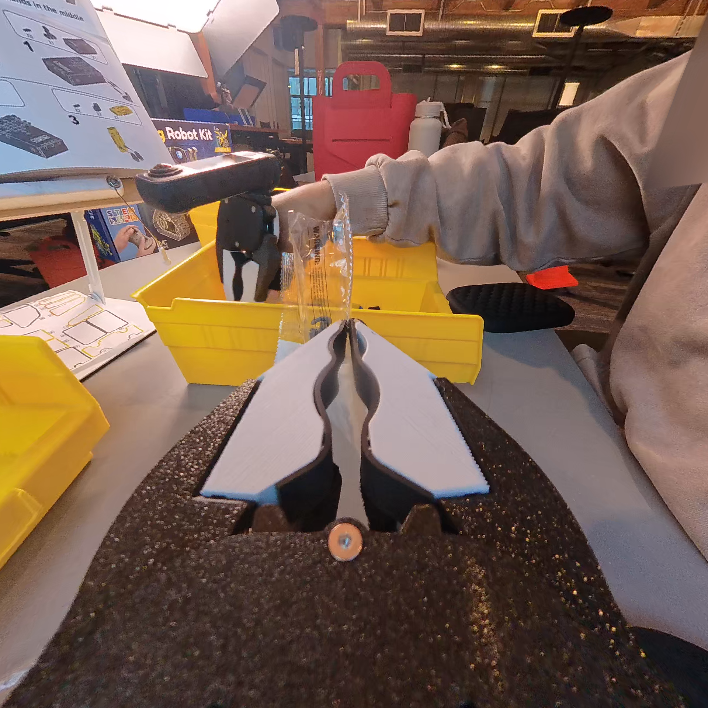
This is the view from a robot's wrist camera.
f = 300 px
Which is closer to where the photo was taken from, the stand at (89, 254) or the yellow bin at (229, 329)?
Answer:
The yellow bin sits closer.
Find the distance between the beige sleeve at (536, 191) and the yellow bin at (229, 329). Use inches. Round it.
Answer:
Approximately 14 in.
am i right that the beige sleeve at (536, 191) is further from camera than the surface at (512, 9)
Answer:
nope
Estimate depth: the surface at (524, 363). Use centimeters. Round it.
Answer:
Approximately 36 cm.
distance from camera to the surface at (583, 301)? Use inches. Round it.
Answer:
Its depth is about 86 in.
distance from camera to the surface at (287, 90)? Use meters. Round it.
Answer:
4.85 m.
